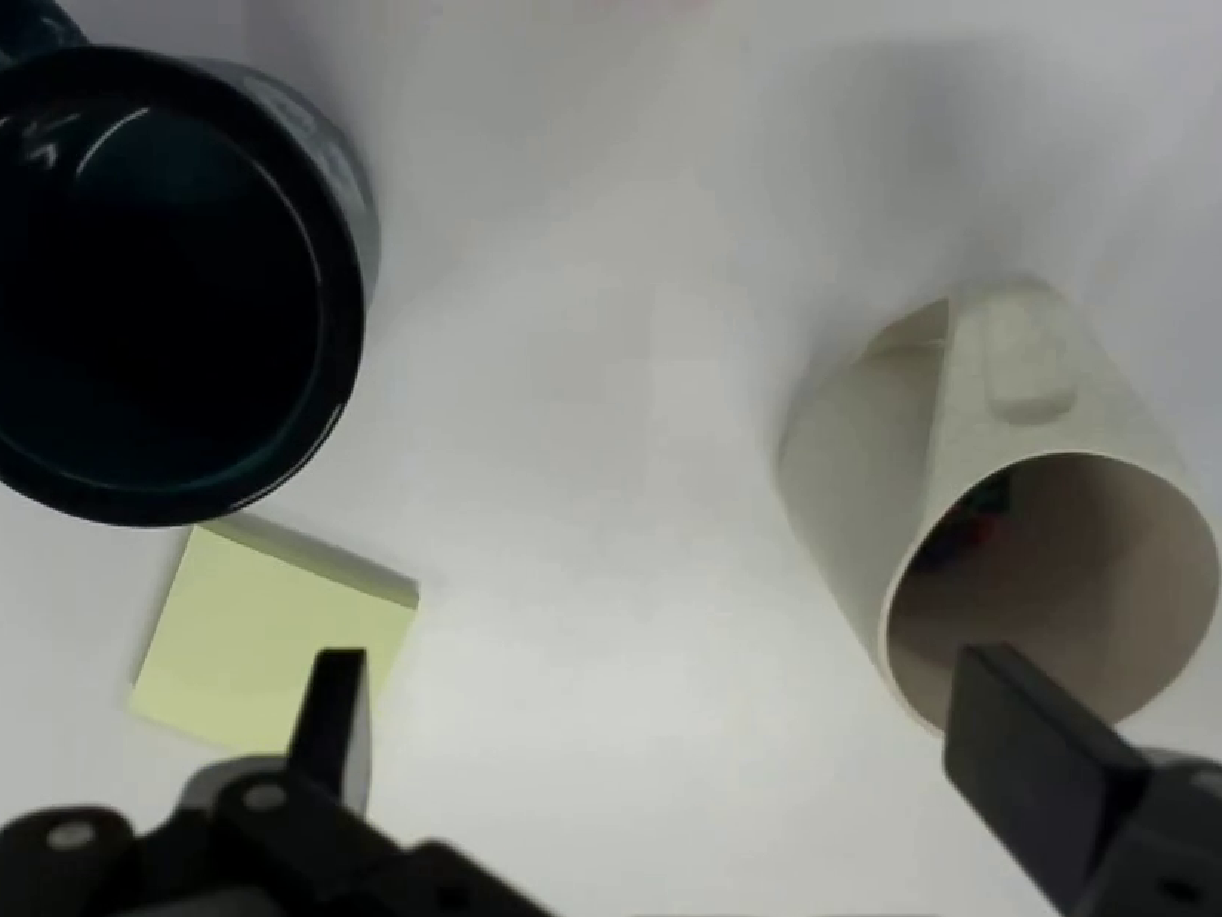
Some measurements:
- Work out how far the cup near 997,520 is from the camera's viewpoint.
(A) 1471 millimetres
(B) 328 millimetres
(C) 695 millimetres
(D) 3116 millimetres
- B
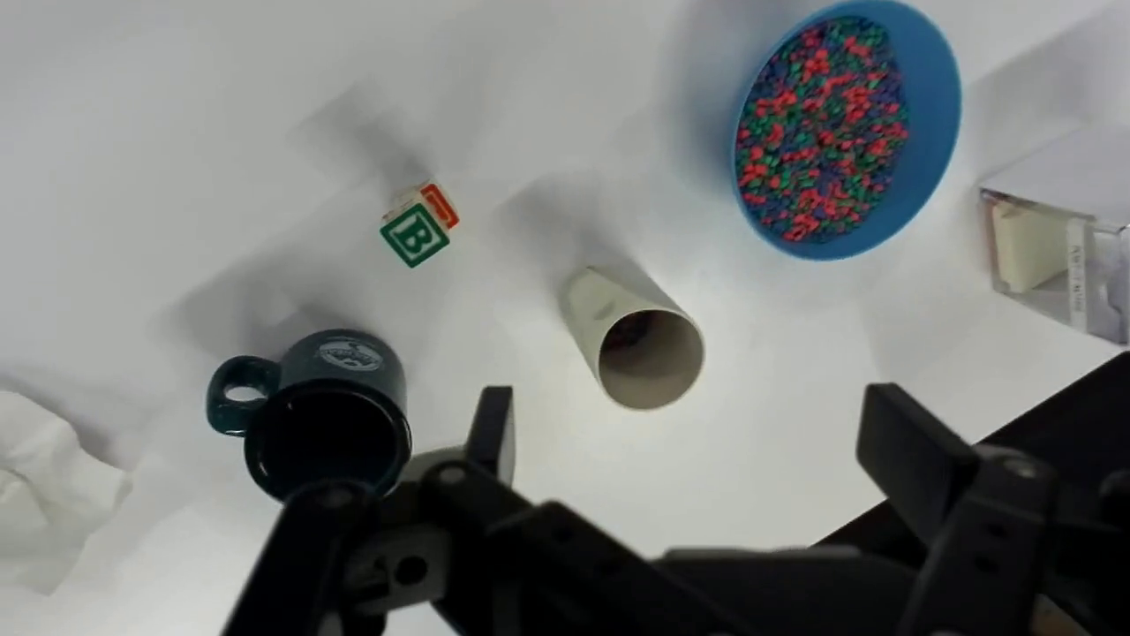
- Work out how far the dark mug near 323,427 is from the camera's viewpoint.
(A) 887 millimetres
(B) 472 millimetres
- B
